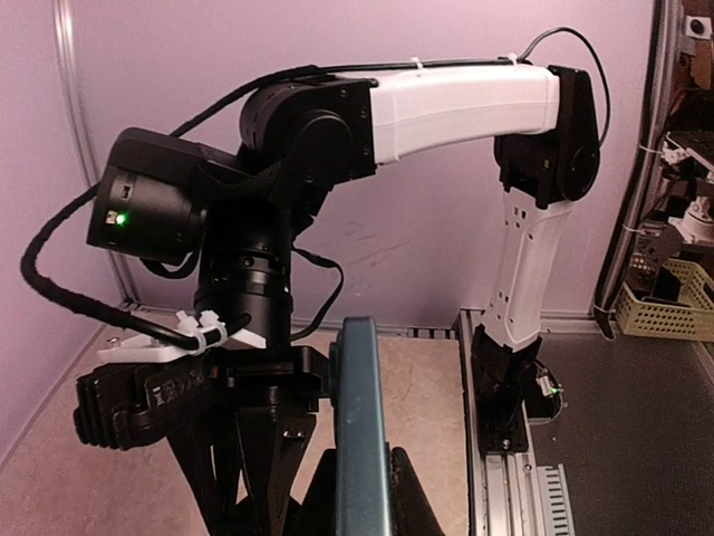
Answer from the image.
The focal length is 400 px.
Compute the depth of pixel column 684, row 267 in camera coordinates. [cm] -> 70.8
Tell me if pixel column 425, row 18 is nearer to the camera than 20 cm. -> No.
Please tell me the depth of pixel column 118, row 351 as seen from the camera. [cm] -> 12.0
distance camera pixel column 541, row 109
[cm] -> 27.3
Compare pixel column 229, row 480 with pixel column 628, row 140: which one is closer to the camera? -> pixel column 229, row 480
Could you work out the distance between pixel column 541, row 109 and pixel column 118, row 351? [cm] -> 31.6
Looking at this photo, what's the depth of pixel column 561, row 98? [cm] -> 27.2
